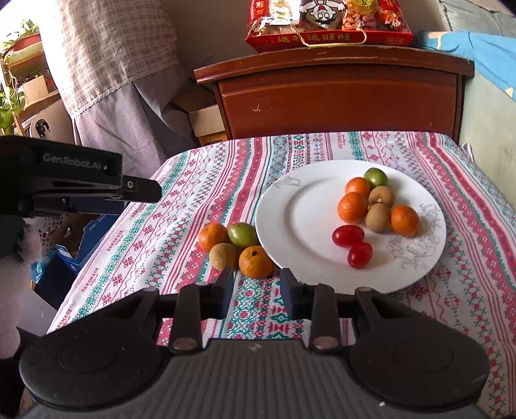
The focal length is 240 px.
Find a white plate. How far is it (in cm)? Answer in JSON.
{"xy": [290, 206], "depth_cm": 26.7}
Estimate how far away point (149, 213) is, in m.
0.338
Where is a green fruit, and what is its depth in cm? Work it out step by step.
Pixel: (242, 234)
Opposite edges: (229, 238), (255, 231)
Apparent size = √((255 − 229)² + (238 − 231)²) = 27 px
True size ≈ 2.7 cm
Depth = focal length × true size ÷ apparent size = 240 × 2.7 ÷ 27 = 24.0 cm
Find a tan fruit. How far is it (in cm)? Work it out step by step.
Pixel: (223, 255)
Opposite edges: (209, 261), (238, 251)
Apparent size = √((238 − 209)² + (261 − 251)²) = 31 px
True size ≈ 3.0 cm
Depth = focal length × true size ÷ apparent size = 240 × 3.0 ÷ 31 = 23.2 cm
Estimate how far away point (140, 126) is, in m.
0.513
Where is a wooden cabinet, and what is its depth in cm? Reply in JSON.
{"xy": [339, 96], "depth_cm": 34.1}
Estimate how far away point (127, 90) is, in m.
0.462
